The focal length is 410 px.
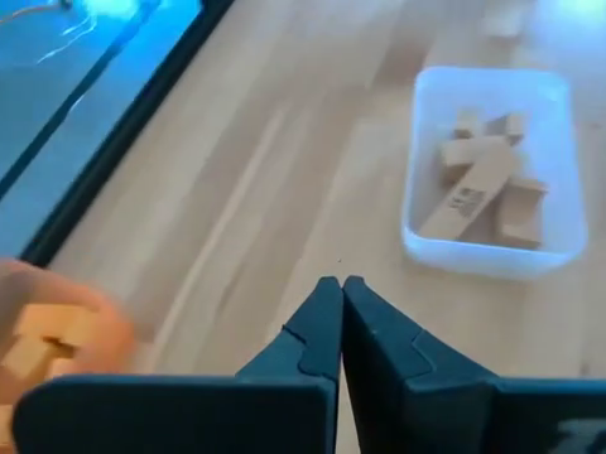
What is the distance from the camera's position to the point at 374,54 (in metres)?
0.509

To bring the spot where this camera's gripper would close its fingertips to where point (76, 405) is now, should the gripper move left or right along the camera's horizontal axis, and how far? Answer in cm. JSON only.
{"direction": "left", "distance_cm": 2.9}

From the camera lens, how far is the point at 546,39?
489 mm

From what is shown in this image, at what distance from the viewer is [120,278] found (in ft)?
1.271

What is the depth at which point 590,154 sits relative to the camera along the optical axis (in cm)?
40.0

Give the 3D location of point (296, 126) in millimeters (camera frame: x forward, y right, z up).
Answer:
(464, -8, 114)

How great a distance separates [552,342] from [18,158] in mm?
2101

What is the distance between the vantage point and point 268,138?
46.0cm

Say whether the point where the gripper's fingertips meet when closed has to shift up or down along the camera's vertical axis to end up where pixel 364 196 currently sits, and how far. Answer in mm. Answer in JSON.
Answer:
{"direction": "up", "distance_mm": 51}

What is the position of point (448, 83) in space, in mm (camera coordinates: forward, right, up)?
(421, 150, 147)

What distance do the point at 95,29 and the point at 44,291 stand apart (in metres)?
2.336

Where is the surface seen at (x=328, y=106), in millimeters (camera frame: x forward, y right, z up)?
(474, 30, 139)

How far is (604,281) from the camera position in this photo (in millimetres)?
335

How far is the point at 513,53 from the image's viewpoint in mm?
483

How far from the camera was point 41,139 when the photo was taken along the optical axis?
5.898 ft

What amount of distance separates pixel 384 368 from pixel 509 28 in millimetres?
569

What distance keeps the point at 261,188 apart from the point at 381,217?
0.414 ft

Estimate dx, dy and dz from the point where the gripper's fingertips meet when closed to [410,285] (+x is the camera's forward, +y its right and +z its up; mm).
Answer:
(243, 84, -30)

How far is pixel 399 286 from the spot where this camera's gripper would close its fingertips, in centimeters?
25.6

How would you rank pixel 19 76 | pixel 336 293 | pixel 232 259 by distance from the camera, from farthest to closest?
pixel 19 76 → pixel 232 259 → pixel 336 293

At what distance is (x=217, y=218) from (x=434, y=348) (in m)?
0.362

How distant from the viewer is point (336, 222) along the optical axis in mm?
393

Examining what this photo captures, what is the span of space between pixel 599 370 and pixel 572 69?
1.097 feet

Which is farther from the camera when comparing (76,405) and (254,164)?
(254,164)

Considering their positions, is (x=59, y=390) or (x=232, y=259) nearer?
(x=59, y=390)

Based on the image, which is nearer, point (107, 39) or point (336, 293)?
point (336, 293)

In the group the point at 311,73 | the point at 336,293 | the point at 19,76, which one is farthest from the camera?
the point at 19,76
